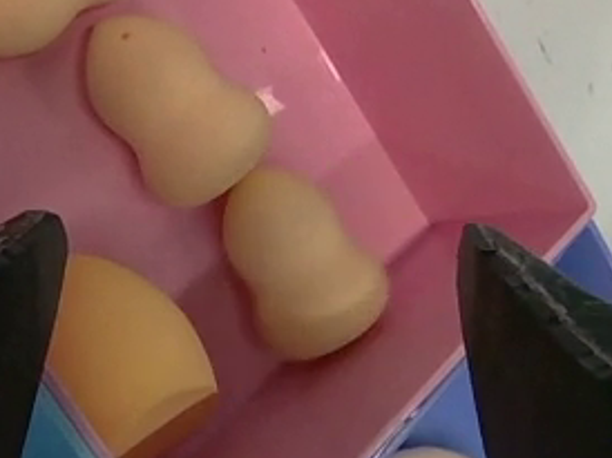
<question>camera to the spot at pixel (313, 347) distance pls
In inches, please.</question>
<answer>Around 9.9 in.</answer>
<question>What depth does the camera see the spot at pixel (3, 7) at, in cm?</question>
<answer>Around 20.9 cm.</answer>
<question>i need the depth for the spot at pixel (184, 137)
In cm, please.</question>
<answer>Around 22.5 cm.</answer>
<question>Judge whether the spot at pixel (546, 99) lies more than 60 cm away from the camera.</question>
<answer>No.</answer>
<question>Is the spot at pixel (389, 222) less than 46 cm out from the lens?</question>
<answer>Yes.</answer>
